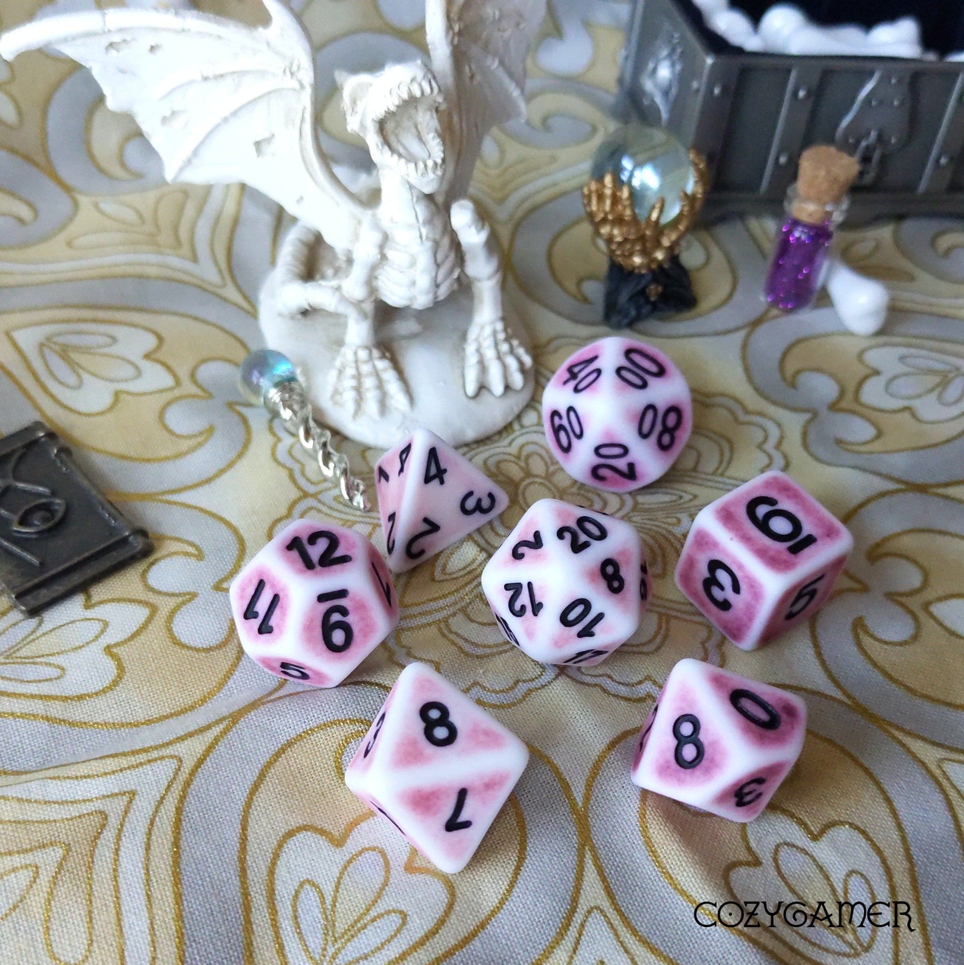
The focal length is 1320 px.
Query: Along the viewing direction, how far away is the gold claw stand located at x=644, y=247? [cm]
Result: Around 20 cm.
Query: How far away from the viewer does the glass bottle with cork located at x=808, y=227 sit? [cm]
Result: Around 20 cm.
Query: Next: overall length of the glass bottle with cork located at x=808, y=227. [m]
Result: Around 0.03 m.
